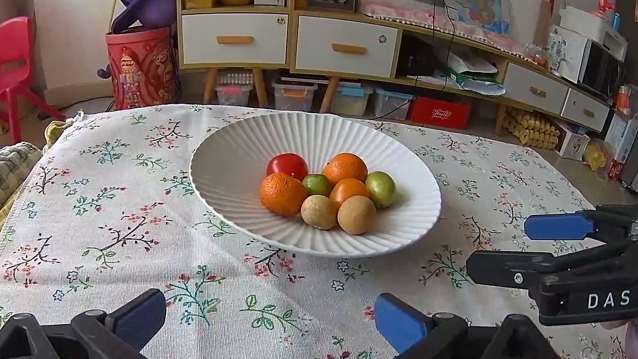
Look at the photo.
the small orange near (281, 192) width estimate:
3.4 cm
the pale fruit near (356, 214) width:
2.7 cm
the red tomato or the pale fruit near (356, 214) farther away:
the red tomato
